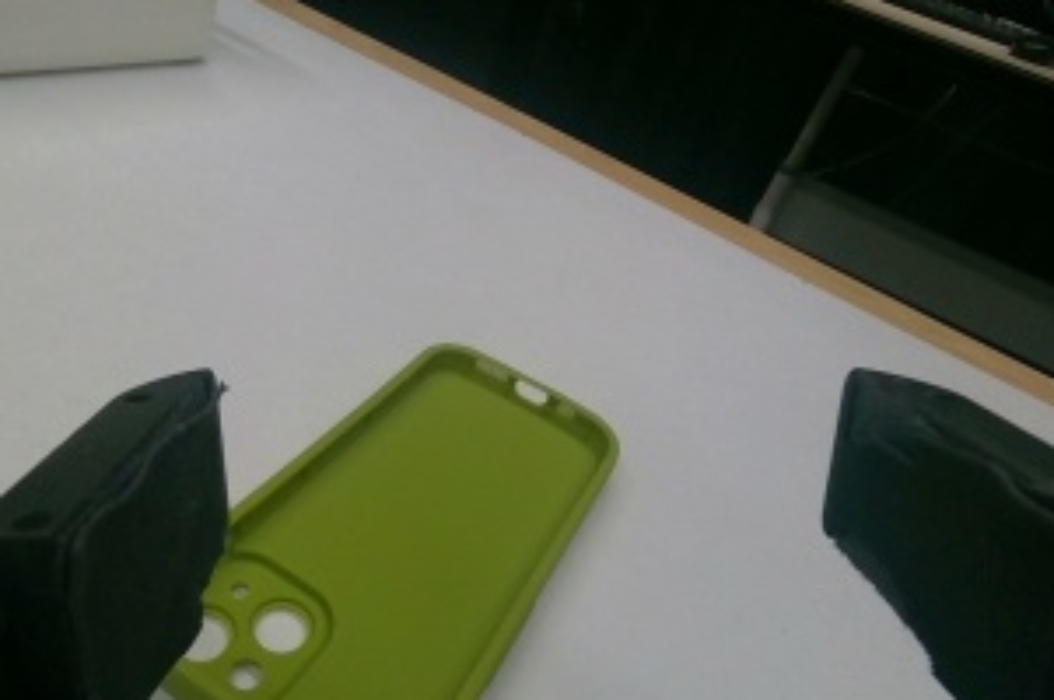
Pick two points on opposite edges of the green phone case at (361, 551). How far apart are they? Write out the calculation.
Real size: about 7.6 cm
Endpoints: (257, 492), (513, 638)
Apparent size = sqrt((513 - 257)^2 + (638 - 492)^2) = 295 px
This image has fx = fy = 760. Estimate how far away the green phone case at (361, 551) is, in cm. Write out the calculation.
Distance = focal length * real size / apparent size = 760 * 7.6 / 295 = 19.6 cm
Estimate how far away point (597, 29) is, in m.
1.58
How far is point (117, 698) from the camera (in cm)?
6.8
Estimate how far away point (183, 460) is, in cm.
8.2
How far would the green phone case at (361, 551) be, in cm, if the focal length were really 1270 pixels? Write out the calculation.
Distance = focal length * real size / apparent size = 1270 * 7.6 / 295 = 32.7 cm
